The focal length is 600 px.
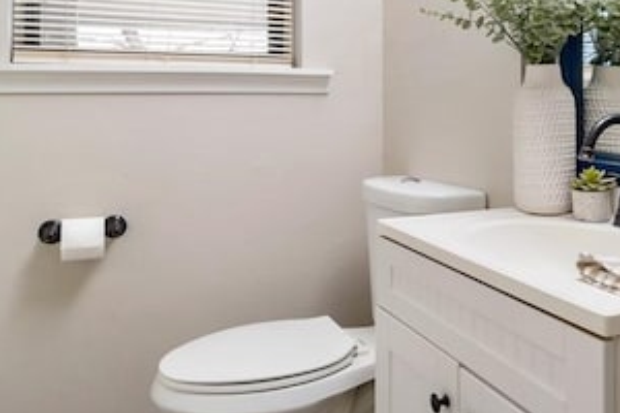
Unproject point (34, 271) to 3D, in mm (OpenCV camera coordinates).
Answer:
(-705, 156, 1726)

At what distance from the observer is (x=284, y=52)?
6.19 feet

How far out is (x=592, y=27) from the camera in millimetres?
1123

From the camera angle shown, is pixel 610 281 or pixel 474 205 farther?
pixel 474 205

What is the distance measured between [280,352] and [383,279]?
448mm

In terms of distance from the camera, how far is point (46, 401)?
178cm

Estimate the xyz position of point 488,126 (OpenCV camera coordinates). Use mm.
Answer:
(450, -200, 1450)

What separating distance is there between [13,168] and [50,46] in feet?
1.11

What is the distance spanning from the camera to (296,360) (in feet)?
4.79

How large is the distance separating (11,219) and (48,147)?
203mm

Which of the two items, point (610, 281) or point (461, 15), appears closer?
point (610, 281)

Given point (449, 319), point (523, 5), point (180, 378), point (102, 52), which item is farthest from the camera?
point (102, 52)

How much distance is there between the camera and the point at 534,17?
3.66ft

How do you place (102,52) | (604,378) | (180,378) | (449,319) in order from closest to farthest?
1. (604,378)
2. (449,319)
3. (180,378)
4. (102,52)

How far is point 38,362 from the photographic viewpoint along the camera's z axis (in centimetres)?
176

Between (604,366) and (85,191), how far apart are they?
4.70 feet

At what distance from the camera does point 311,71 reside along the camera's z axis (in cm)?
183

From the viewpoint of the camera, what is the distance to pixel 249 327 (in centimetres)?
167

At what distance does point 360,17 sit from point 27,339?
1.30 m

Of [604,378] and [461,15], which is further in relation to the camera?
[461,15]

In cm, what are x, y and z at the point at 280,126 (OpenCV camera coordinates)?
(-8, -25, 185)

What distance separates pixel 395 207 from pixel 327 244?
0.42m

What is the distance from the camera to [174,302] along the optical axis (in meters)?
1.84
